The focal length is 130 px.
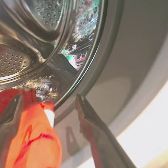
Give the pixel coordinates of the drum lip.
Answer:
[97,42]

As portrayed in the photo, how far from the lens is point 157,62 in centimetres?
10.3

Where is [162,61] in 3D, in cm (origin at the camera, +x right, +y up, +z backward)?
(5.2, 1.5, -10.4)

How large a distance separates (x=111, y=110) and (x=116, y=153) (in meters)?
0.066

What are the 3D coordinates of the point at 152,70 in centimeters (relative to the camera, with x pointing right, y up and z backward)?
(4.7, 0.9, -10.6)

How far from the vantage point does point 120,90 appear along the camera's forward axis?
12.5 cm

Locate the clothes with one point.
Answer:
(34,152)

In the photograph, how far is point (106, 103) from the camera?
0.441 feet

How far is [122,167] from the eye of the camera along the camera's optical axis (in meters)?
0.058

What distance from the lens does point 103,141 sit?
0.070 meters

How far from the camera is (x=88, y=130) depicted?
0.081 meters

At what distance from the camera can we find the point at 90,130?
0.079 meters

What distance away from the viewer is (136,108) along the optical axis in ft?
0.411
